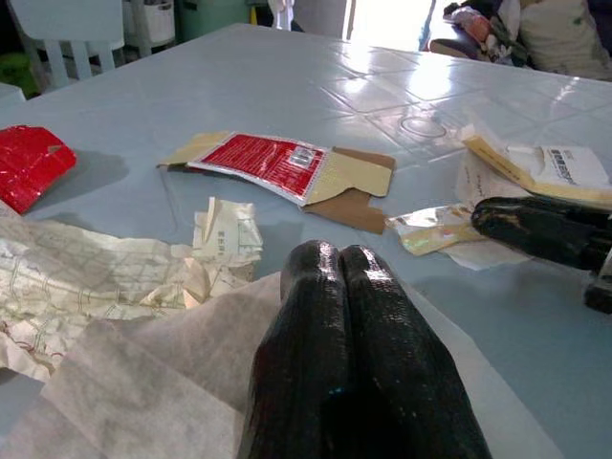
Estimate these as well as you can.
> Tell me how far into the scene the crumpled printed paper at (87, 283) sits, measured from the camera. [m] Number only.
0.181
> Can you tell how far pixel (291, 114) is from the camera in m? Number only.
0.419
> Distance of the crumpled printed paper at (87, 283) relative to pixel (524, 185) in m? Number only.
0.320
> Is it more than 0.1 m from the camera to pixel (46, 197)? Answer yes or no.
Yes.
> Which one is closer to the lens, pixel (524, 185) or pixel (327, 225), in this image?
pixel (327, 225)
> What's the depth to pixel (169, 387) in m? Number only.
0.097
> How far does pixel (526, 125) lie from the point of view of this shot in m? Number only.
0.461
